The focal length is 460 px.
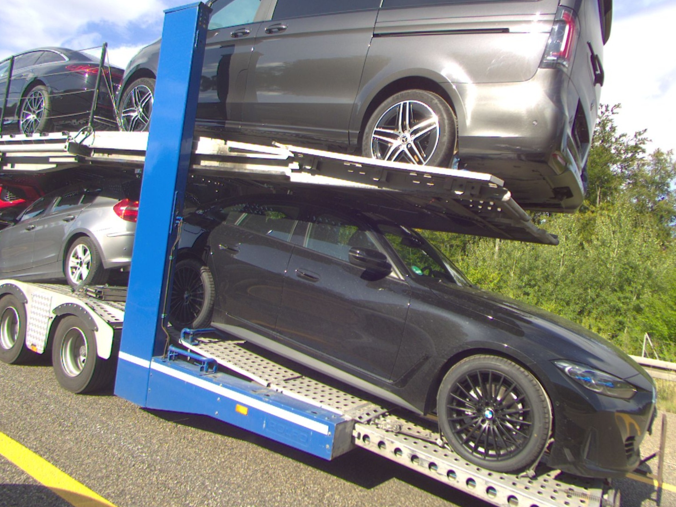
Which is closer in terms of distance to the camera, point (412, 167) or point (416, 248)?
point (412, 167)

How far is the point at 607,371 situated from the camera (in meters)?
2.48

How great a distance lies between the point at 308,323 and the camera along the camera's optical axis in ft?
11.4

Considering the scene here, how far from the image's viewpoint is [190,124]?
3898 millimetres

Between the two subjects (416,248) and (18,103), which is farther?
(18,103)

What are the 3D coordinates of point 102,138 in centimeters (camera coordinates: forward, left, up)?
(482, 238, 112)

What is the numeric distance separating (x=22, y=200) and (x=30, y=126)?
1139 millimetres

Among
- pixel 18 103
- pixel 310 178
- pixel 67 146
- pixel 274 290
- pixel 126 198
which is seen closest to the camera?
pixel 310 178

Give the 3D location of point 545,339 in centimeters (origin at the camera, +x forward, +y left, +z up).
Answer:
(263, -123, -49)

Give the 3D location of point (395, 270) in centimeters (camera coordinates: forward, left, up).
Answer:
(304, -39, -11)

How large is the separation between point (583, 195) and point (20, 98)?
6.59m

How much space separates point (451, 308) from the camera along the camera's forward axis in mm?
2935

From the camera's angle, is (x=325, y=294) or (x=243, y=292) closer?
(x=325, y=294)

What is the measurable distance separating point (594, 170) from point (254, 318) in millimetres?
2654

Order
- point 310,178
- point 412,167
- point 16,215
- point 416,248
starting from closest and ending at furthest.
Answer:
point 412,167 < point 416,248 < point 310,178 < point 16,215

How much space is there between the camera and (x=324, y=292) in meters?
3.36

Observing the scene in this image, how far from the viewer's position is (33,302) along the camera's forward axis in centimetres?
503

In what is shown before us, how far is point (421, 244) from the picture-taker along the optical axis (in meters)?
3.23

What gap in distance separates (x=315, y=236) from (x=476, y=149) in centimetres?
148

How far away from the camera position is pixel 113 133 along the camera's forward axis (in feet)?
15.7

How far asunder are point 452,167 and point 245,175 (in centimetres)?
175

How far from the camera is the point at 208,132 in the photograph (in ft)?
12.5

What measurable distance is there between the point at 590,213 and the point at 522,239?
2.48 ft
